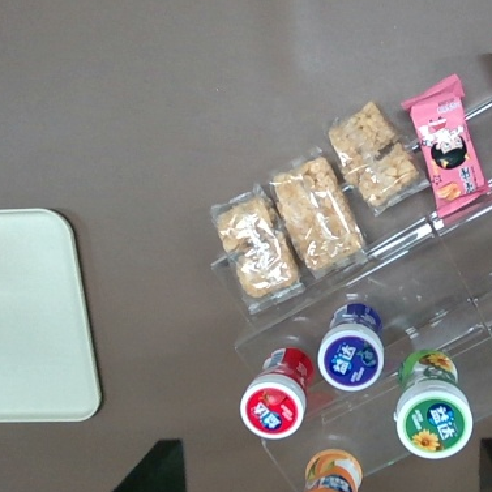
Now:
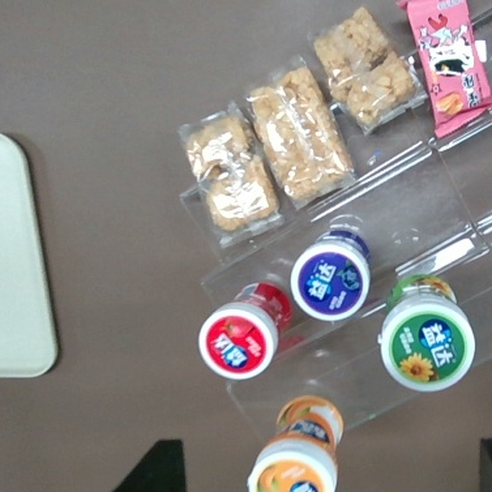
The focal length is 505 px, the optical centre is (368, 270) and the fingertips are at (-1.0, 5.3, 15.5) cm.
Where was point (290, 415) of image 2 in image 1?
[318, 468]
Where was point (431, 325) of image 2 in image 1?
[437, 407]
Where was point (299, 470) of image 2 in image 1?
out of view
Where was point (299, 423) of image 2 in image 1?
[327, 478]
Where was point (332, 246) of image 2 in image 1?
[352, 331]
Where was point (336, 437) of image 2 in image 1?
[357, 486]
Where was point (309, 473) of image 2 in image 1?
out of view
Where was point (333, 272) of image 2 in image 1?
[353, 352]
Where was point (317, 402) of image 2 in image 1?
[341, 455]
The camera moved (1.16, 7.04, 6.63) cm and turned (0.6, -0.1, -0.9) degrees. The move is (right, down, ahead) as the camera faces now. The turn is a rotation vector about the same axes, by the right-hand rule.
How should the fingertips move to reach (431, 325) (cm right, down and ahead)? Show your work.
Same point in image 1: (437, 407)
Lens distortion: small
Corrected for the turn = (437, 407) rotated by (-0.6, 0.1, 0.9) degrees = (436, 414)
Parallax in y = 414 - 325 = 89 px
Pixels from centre = 414 - 270 = 144 px
Depth = (focal length * move down - pixels from centre * move ahead) / parallax = (505 * 7.04 - 144 * 6.63) / 89 = (3555.2 - 954.72) / 89 = 2600.48 / 89 = 29.2 cm
Right of the camera = (x - centre x) * depth / focal length = (431 - 368) * 29.2 / 505 = 3.6 cm
Down from the camera = (y - centre y) * depth / focal length = (325 - 270) * 29.2 / 505 = 3.2 cm
Offset = (right, down, depth) - fingertips = (3.6, 3.2, 29.2) - (-1.0, 5.3, 15.5) = (4.6, -2.1, 13.7) cm
Would closing now pinch that exact spot? no
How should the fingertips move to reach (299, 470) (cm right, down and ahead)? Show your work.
Same point in image 1: out of view, so can't triangulate
Depth by eye ~ 31.3 cm
Right of the camera = (x - centre x) * depth / focal length = (299 - 368) * 31.3 / 505 = -4.3 cm
Down from the camera = (y - centre y) * depth / focal length = (470 - 270) * 31.3 / 505 = 12.4 cm
Offset = (right, down, depth) - fingertips = (-4.3, 12.4, 31.3) - (-1.0, 5.3, 15.5) = (-3.3, 7.1, 15.8) cm
Would closing now pinch that exact spot? no
